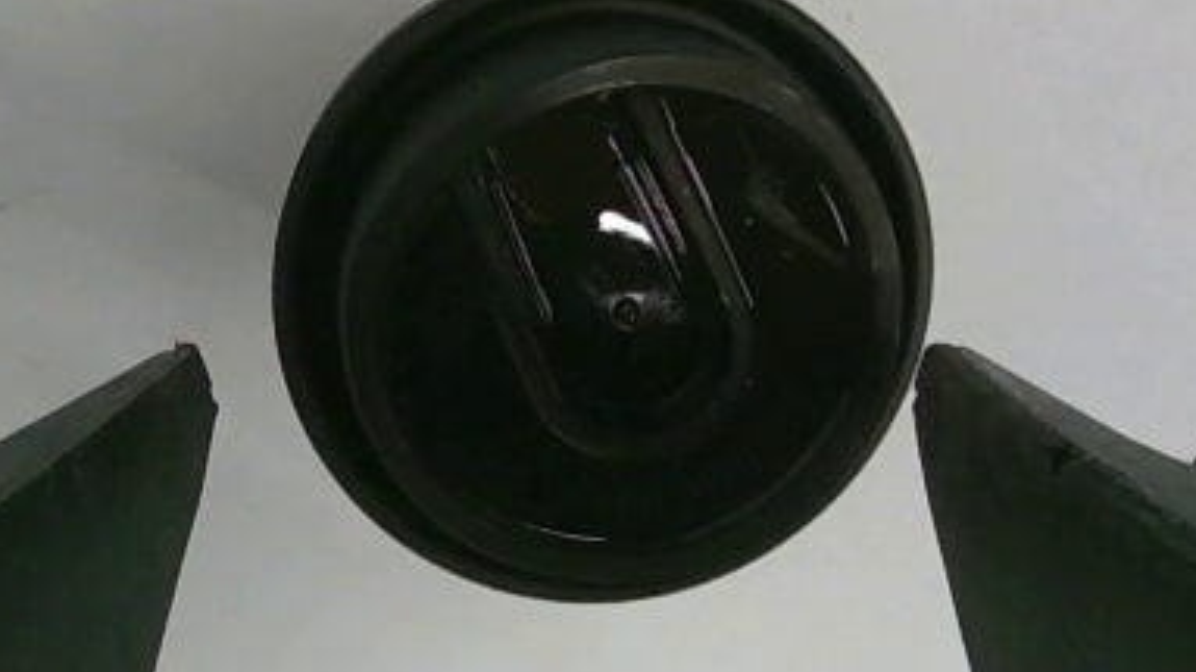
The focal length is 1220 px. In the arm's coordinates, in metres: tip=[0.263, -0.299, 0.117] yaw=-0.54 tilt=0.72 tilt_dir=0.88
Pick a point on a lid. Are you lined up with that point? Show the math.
Lid: at (604, 276)
Spot straight below the gripper: (556, 374)
Offset right in the image ~ 0.005 m
Offset up in the image ~ 0.013 m
Image right, in the arm's axes = (cos(yaw), sin(yaw)) = (cos(-0.54), sin(-0.54)) = (0.858, -0.514)
Image up, in the arm's axes = (-sin(yaw), cos(yaw)) = (0.514, 0.858)
Move = offset right * image right + offset up * image up = 0.005 * (0.858, -0.514) + 0.013 * (0.514, 0.858) = (0.011, 0.009) m
Target = tip + move = (0.263, -0.299) + (0.011, 0.009) = (0.274, -0.290) m
Length of the move = sqrt(0.011**2 + 0.009**2) = 0.014 m
Lined up (within 0.02 m)? 0.014 < 0.02, so yes
